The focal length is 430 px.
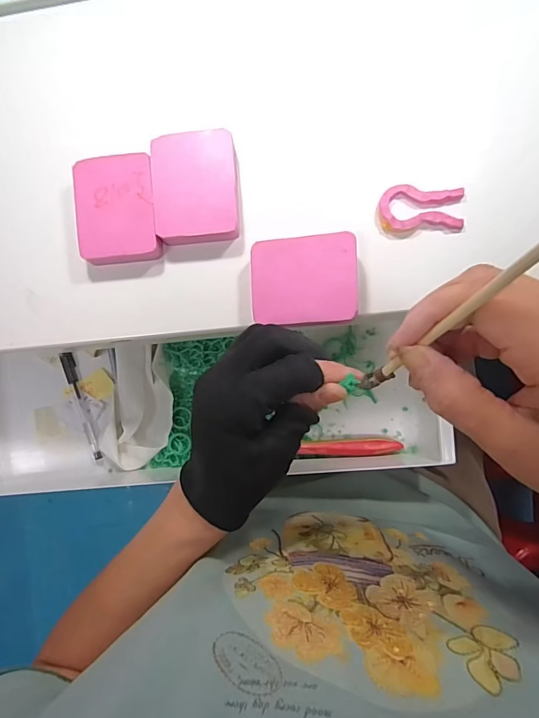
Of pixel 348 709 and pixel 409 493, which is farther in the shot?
pixel 409 493

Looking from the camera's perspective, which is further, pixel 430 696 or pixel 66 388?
pixel 66 388

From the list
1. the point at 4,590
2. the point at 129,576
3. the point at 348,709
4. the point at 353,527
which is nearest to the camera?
the point at 348,709

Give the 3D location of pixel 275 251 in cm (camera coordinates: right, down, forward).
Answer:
(0.3, -7.3, 30.4)

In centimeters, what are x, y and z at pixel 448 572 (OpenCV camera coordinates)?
(10.8, 13.1, 25.7)

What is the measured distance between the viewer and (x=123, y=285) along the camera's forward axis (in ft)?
1.073

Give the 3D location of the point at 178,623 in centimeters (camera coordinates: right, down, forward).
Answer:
(-4.7, 13.4, 20.3)

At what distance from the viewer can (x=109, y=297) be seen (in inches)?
12.85

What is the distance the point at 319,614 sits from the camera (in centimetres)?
21.1

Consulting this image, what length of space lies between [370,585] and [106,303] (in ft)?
0.873

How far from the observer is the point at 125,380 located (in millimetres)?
434

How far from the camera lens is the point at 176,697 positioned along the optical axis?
6.63 inches

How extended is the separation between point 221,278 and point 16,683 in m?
0.281

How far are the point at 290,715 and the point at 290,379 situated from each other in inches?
5.98

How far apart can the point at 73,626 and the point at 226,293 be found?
10.41 inches

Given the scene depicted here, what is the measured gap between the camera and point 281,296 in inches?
11.95

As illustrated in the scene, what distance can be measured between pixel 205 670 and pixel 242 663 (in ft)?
0.056

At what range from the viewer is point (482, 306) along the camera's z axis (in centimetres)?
16.4

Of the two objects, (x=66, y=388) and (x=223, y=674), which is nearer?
(x=223, y=674)

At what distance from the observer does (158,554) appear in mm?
260

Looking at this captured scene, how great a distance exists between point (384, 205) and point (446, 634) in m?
0.266

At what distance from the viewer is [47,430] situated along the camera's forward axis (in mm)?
433

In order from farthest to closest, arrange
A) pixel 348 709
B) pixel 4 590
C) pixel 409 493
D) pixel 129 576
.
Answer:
pixel 4 590 > pixel 409 493 > pixel 129 576 > pixel 348 709
